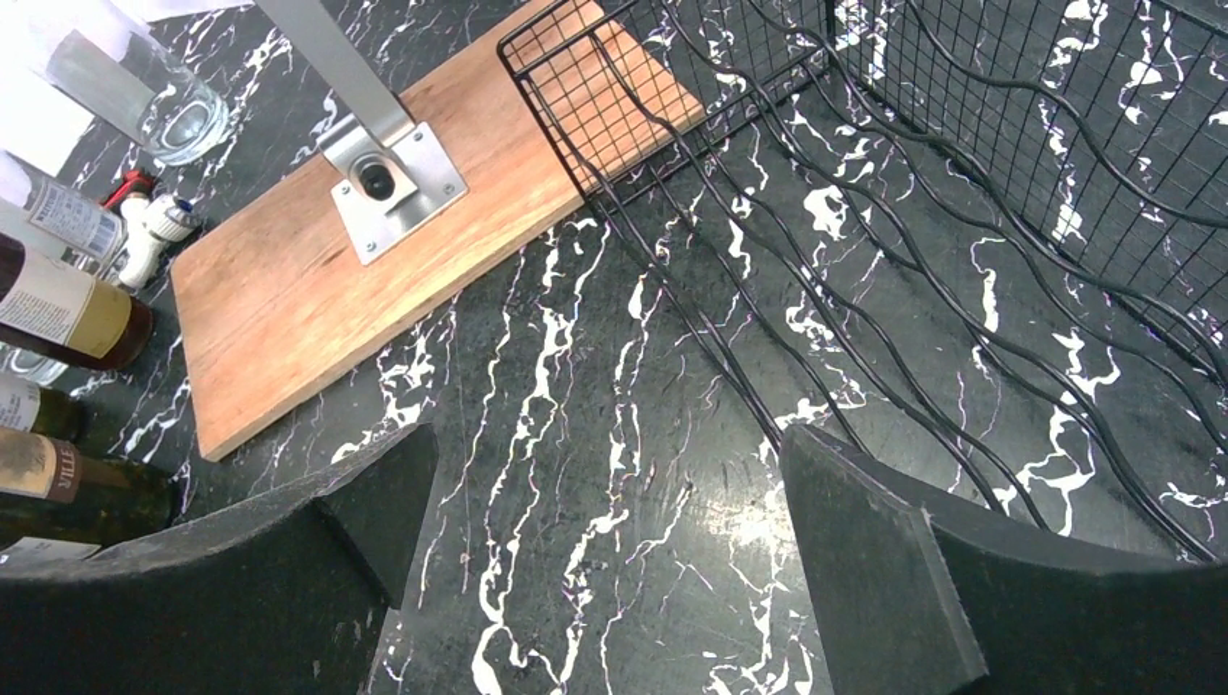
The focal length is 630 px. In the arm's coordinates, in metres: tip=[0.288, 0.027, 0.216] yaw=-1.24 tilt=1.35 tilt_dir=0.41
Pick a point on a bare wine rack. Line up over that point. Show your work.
Bare wine rack: pixel (941, 102)
Going straight down, the gripper lands at: (734, 560)
Offset right in the picture ≈ 0.156 m
Offset up in the picture ≈ 0.264 m
Picture right, in the arm's axes = (cos(yaw), sin(yaw)) = (cos(-1.24), sin(-1.24)) = (0.325, -0.946)
Picture up, in the arm's axes = (-sin(yaw), cos(yaw)) = (0.946, 0.325)
Move = offset right × picture right + offset up × picture up = 0.156 × (0.325, -0.946) + 0.264 × (0.946, 0.325) = (0.300, -0.062) m
New position = tip + move = (0.288, 0.027) + (0.300, -0.062) = (0.588, -0.035) m
Length of the move = √(0.300² + (-0.062)²) = 0.306 m
Lined up already (within 0.02 m)? 0.306 ≥ 0.02, so no
